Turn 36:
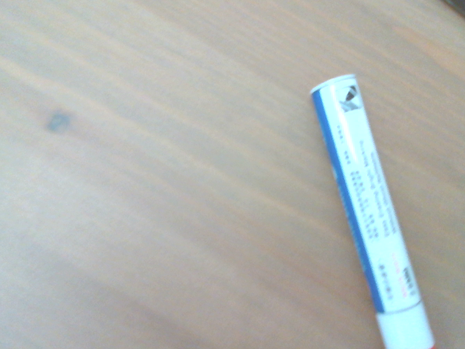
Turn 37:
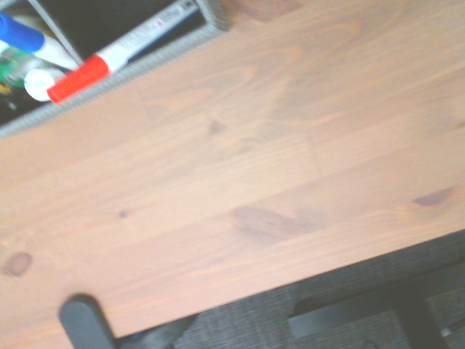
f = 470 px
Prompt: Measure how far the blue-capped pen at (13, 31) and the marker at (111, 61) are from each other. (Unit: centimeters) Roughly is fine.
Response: 6

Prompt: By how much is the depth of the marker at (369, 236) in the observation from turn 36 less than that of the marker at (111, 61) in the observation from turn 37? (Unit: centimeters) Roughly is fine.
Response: 14

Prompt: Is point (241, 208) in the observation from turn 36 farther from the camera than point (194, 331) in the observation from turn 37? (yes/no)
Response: No

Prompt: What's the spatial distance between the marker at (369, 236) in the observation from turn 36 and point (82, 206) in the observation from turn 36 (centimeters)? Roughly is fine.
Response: 11

